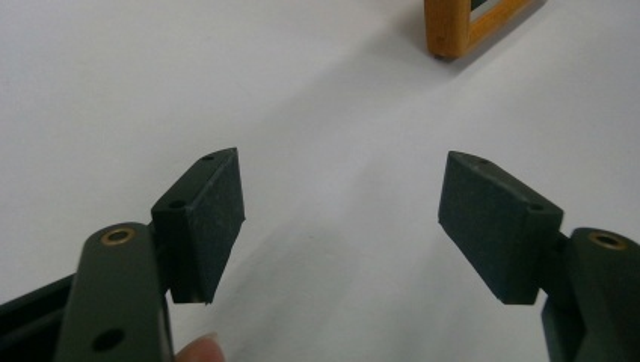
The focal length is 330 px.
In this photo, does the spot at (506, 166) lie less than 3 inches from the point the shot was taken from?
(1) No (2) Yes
1
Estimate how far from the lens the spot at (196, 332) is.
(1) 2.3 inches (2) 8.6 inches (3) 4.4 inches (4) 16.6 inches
3
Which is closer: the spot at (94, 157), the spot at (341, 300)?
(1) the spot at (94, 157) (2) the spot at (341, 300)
2
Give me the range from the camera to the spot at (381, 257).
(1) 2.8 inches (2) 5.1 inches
2
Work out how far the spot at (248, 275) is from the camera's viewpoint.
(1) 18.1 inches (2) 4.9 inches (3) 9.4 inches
2
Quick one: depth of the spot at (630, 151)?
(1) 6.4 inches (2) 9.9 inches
1
